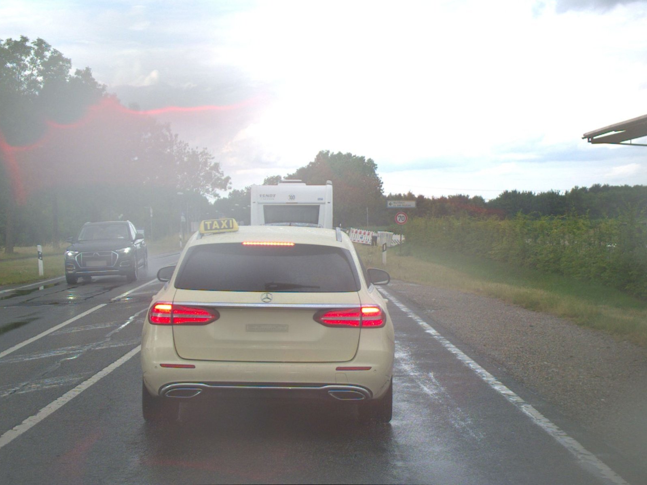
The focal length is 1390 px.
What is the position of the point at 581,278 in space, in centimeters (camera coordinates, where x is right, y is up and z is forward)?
(687, -95, 3706)

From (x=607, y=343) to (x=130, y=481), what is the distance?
11625mm

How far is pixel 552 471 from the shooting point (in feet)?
27.5

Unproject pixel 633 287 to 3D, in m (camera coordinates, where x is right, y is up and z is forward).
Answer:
(7.15, -1.03, 32.10)

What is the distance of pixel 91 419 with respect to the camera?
1062 cm

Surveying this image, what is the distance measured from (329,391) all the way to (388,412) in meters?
0.49

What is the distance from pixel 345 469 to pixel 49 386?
4.62 meters

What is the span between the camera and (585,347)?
18.1 m

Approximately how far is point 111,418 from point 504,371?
511 cm

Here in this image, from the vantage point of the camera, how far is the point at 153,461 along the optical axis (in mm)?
8922

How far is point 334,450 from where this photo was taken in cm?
912

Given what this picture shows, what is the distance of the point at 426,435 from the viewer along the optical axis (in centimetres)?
982

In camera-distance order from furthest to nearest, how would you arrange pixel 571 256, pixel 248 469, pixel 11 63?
pixel 11 63 → pixel 571 256 → pixel 248 469

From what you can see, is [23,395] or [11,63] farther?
[11,63]

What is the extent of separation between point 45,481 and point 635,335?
13.4 meters

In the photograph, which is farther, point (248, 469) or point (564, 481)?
point (248, 469)

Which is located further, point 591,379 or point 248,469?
point 591,379

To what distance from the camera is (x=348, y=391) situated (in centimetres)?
911

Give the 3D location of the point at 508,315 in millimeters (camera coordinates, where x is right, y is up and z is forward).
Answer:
(3220, -1261, 24209)

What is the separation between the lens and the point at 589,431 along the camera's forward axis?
34.0 feet

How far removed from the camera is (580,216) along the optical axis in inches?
1547

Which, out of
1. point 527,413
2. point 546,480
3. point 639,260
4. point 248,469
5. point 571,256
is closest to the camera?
point 546,480

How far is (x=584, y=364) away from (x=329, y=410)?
304 inches
